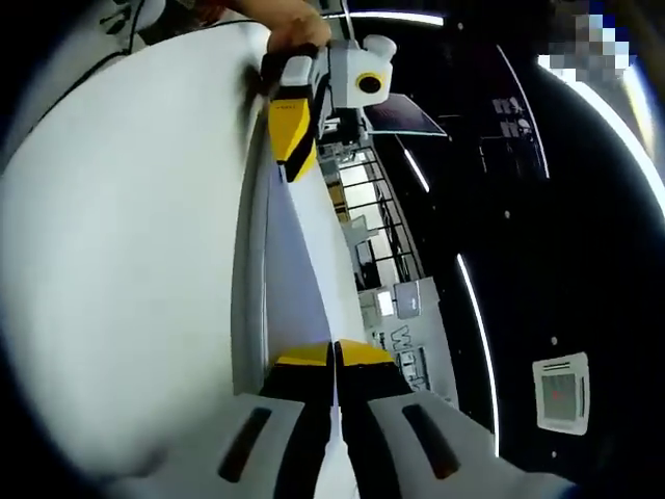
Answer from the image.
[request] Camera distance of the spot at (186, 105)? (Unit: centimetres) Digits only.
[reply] 7.5
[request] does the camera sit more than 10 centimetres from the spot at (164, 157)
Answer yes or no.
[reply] no
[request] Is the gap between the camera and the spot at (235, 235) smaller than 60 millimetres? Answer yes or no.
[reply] no
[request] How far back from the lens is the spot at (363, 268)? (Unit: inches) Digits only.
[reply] 200.3
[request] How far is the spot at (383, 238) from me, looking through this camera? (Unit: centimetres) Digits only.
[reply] 573.6
